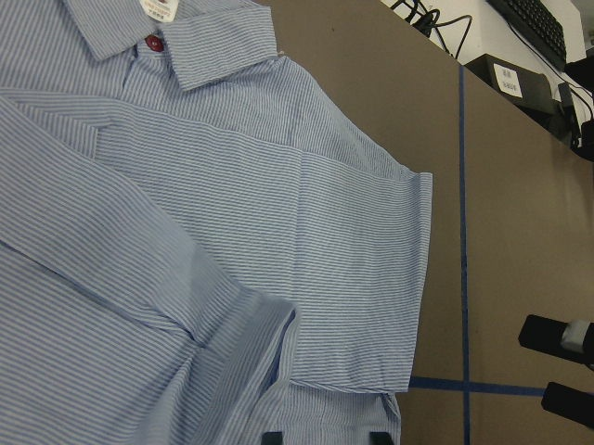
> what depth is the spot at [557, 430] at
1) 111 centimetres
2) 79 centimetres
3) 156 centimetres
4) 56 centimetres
4) 56 centimetres
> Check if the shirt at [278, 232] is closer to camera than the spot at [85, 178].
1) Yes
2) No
2) No
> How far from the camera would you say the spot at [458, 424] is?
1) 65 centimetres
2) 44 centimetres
2) 44 centimetres
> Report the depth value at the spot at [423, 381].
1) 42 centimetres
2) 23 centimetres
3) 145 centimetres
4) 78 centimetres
1) 42 centimetres
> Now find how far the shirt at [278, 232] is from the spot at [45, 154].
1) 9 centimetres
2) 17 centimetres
2) 17 centimetres
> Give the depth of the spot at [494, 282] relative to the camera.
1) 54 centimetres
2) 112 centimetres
1) 54 centimetres
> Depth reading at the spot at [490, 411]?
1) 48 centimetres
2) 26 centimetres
1) 48 centimetres
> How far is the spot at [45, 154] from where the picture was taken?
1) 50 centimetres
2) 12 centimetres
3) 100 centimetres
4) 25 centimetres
4) 25 centimetres
